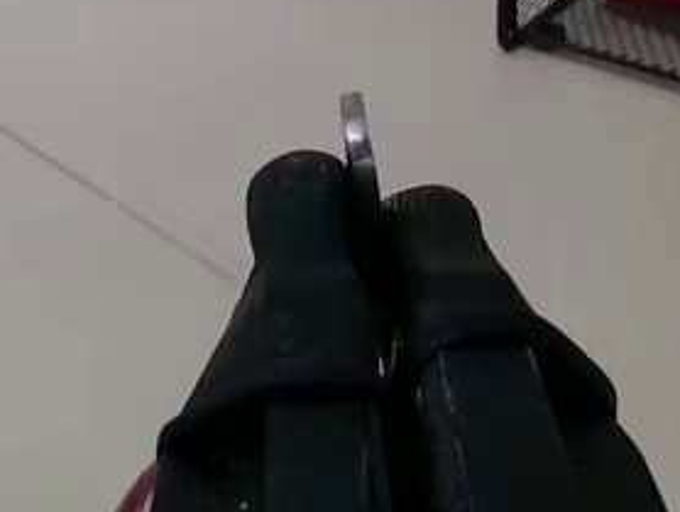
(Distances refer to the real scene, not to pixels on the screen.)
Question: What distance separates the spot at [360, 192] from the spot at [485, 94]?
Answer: The spot at [485, 94] lies at a distance from the spot at [360, 192] of about 264 mm.

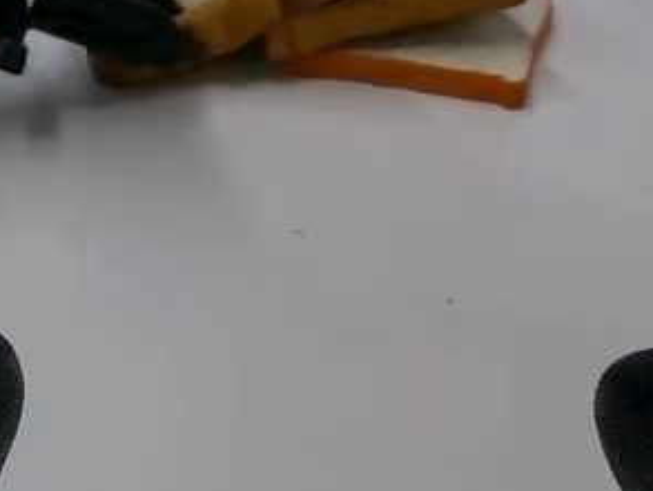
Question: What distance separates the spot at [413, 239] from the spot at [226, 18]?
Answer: The spot at [226, 18] lies at a distance from the spot at [413, 239] of about 151 mm.

